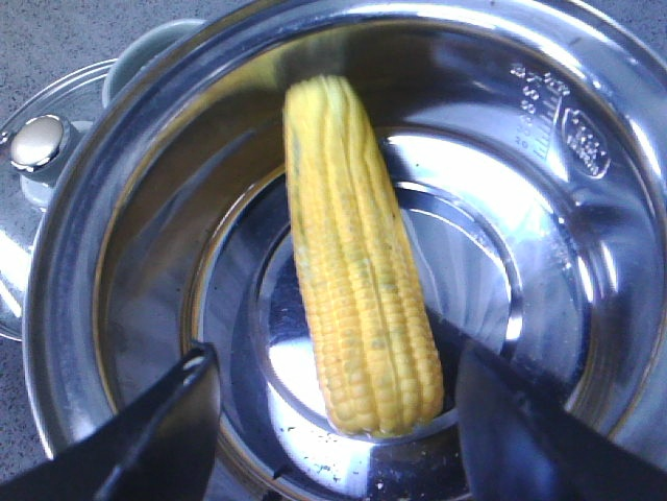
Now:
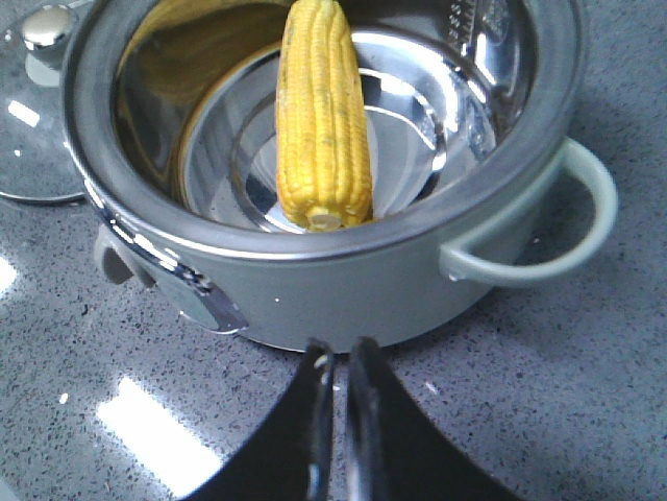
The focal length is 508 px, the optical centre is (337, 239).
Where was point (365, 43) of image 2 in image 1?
[408, 148]
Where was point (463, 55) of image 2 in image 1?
[541, 174]
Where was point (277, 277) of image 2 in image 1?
out of view
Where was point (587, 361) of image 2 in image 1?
out of view
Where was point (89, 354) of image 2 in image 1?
out of view
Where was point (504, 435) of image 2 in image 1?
out of view
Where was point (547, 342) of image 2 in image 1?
out of view
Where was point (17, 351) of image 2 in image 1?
out of view
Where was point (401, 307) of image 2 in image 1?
out of view
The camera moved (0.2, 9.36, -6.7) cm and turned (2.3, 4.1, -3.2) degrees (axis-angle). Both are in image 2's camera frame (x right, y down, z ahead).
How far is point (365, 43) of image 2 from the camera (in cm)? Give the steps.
Same point in image 1: (408, 148)
Lens distortion: small
With the camera's turn undone = (408, 148) rotated by (-2.3, -4.1, 3.2) degrees = (375, 173)
Disparity in y = 173 − 43 = 130 px
Pixels from centre = 173 − 239 = -66 px
Depth = (focal length × move down − pixels from centre × move ahead) ÷ disparity = (508 × 9.36 − (-66) × (-6.7)) ÷ 130 = (4754.88 − 442.2) ÷ 130 = 4312.68 ÷ 130 = 33.2 cm
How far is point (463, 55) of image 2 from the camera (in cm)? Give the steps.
Same point in image 1: (541, 174)
Lens distortion: small
With the camera's turn undone = (541, 174) rotated by (-2.3, -4.1, 3.2) degrees = (502, 206)
Disparity in y = 206 − 55 = 151 px
Pixels from centre = 206 − 239 = -33 px
Depth = (focal length × move down − pixels from centre × move ahead) ÷ disparity = (508 × 9.36 − (-33) × (-6.7)) ÷ 151 = (4754.88 − 221.1) ÷ 151 = 4533.78 ÷ 151 = 30.0 cm
